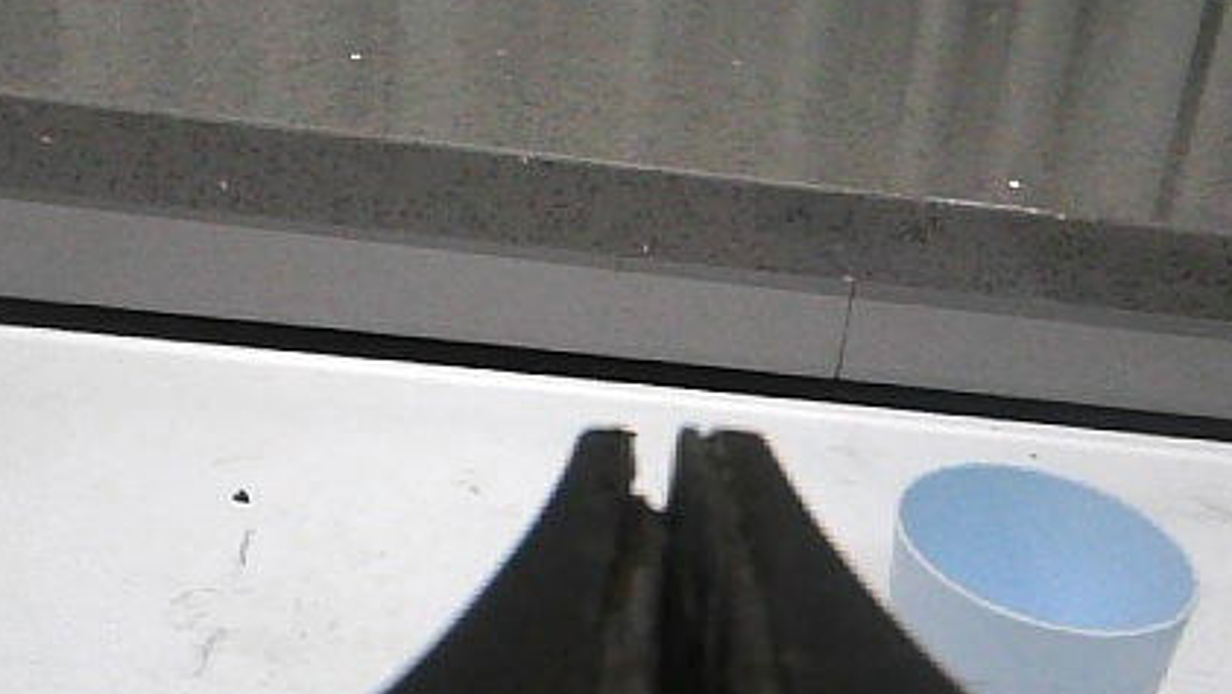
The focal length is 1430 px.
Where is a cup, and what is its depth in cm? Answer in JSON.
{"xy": [1046, 592], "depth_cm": 40.0}
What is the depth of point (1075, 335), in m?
0.611
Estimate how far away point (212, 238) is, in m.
0.581
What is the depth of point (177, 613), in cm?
42.4
